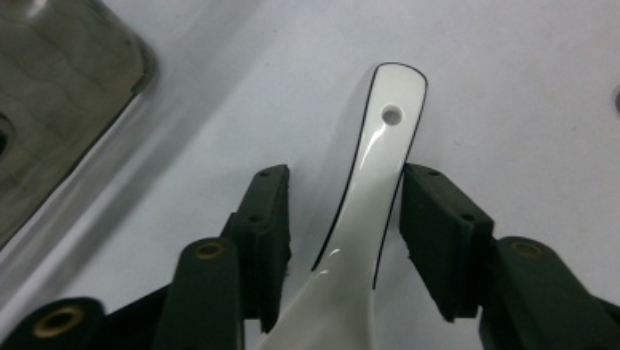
The camera is separated from the surface at (187, 171) by 5 inches.
From the lens, the surface at (337, 85) is about 4 inches away.
From the camera's viewpoint, the closer of the surface at (454, 93) and the surface at (483, 232) is the surface at (483, 232).
The distance between the lens and the surface at (612, 61) is 4 inches.
Of the surface at (397, 149) and the surface at (0, 32), the one sitting further away is the surface at (397, 149).
